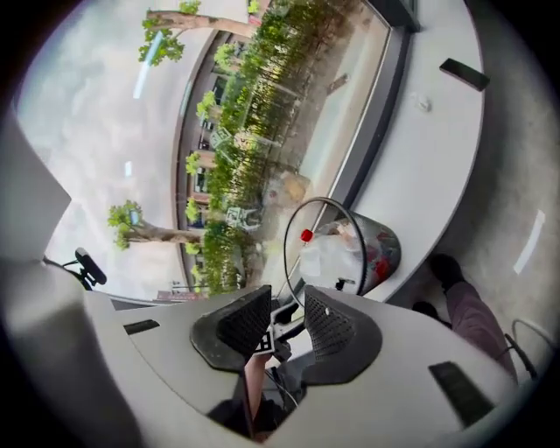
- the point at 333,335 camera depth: 0.064 m
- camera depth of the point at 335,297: 0.074 m
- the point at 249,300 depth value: 0.079 m
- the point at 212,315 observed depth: 0.058 m
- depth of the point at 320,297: 0.078 m
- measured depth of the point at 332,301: 0.071 m
